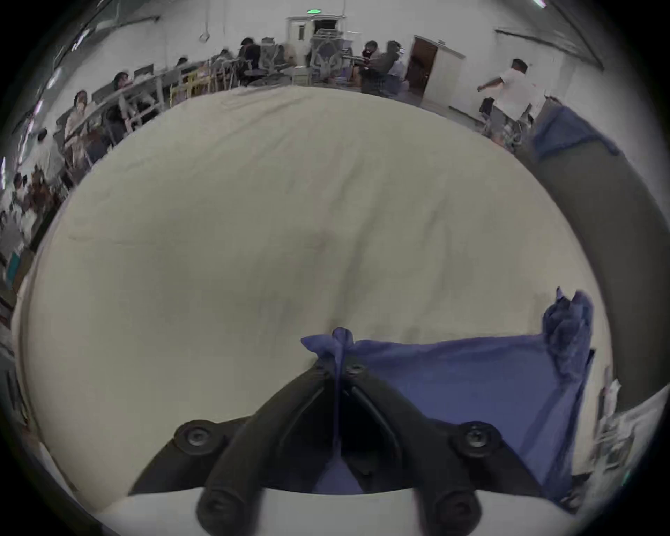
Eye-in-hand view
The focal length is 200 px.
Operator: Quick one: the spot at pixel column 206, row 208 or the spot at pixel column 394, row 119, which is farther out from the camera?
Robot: The spot at pixel column 394, row 119
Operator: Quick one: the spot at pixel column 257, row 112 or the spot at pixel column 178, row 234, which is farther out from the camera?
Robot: The spot at pixel column 257, row 112
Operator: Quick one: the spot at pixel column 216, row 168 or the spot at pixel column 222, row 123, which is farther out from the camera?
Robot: The spot at pixel column 222, row 123
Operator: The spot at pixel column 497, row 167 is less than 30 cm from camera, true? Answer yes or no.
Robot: No
